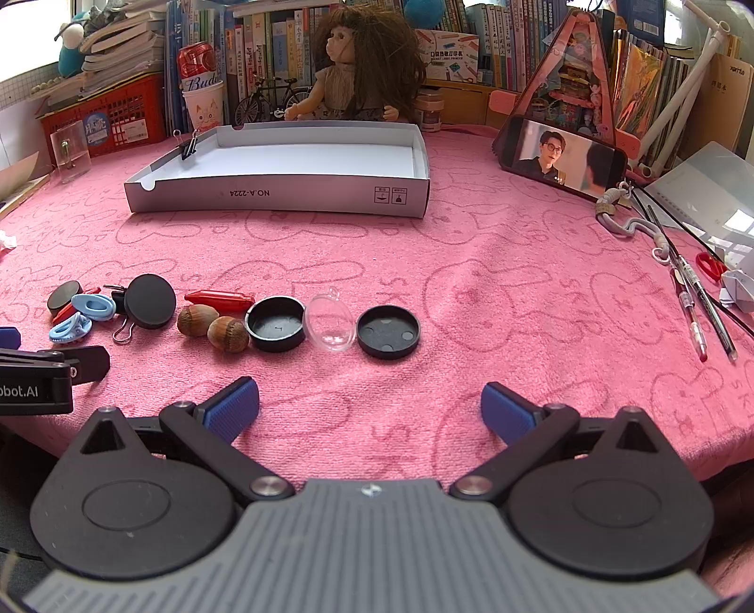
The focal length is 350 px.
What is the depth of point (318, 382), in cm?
16.5
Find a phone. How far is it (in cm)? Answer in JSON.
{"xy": [548, 154], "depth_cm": 38.0}
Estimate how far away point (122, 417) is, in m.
0.07
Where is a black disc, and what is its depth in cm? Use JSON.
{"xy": [150, 296], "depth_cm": 17.9}
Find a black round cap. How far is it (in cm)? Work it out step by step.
Position in the image: (389, 330)
Edges: (356, 332), (420, 332)
Size in the image = 420 - 356 = 64 px
Actual size ≈ 3.4 cm
Depth = focal length · actual size / size in the image = 350 · 3.4 / 64 = 18.6 cm
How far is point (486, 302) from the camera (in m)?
0.21
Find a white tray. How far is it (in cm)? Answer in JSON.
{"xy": [333, 177], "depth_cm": 27.0}
